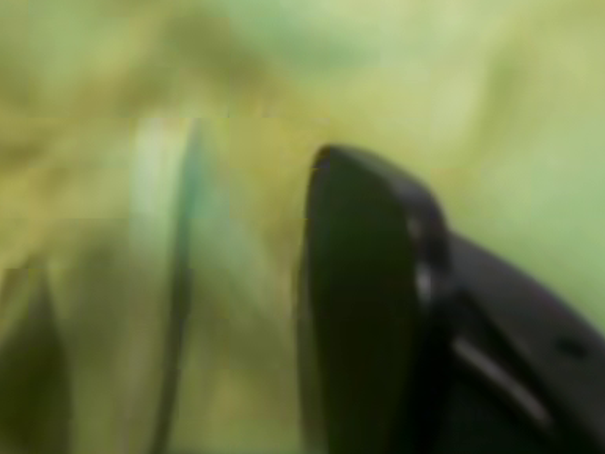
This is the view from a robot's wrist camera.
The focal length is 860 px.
### is the spot at pixel <542, 450> more distant from the lens than the spot at pixel <376, 335>
(yes/no)
no

### What's the range from the camera to the spot at pixel <277, 5> (inches)?
6.1

### Tell me if the spot at pixel <552, 360> is nearer to the camera than 5 inches. (yes/no)
yes

### Distance, the spot at pixel <277, 5> to the spot at pixel <376, 335> (inches)?
3.1

### How far away does the spot at pixel <381, 324> sit from the point where this was shot (inches)?
3.8

### Any idea how far the spot at pixel <542, 450> is from the spot at pixel <552, 360> (inches)?
0.3

